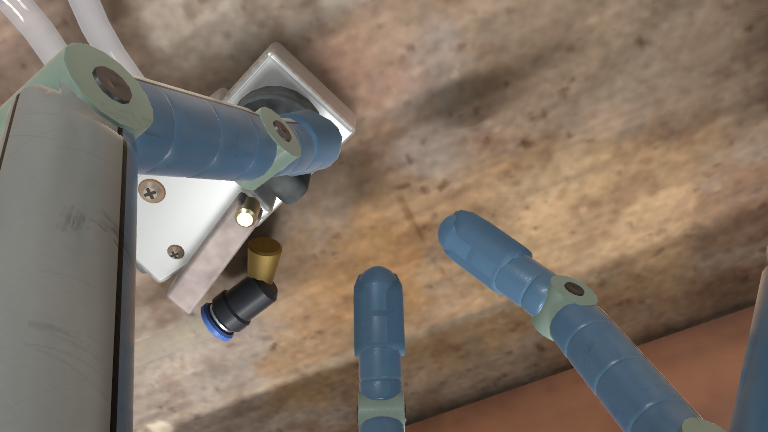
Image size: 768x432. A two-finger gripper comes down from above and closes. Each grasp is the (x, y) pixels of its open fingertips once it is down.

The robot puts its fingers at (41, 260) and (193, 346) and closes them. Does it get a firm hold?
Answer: No

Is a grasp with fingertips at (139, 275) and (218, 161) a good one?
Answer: No

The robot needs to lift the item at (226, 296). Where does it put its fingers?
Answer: [[209, 241], [303, 296]]

